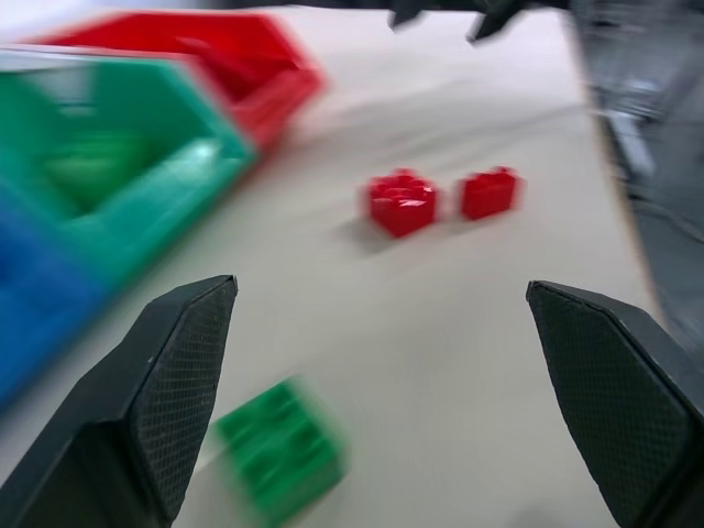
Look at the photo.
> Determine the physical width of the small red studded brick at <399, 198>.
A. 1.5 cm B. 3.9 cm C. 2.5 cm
B
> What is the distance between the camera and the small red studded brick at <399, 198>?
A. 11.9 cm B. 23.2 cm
B
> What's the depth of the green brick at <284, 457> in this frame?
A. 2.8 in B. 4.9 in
B
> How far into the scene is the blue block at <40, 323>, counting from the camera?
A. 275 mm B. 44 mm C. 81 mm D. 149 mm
D
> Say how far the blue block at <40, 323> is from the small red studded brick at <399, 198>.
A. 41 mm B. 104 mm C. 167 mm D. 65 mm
C
